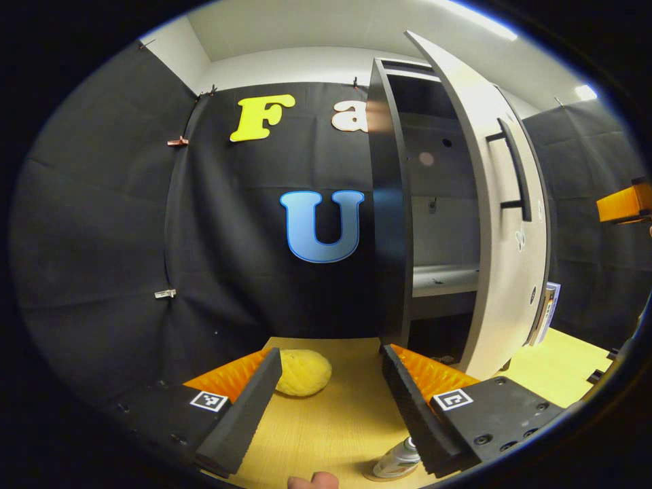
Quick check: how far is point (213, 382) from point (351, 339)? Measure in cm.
80.5

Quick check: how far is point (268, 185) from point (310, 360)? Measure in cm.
69.4

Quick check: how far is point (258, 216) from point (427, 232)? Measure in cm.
59.8

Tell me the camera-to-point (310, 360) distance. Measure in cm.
46.8

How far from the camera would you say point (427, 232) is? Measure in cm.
62.0

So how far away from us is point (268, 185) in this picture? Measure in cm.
78.9

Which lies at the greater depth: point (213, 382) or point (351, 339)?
point (351, 339)

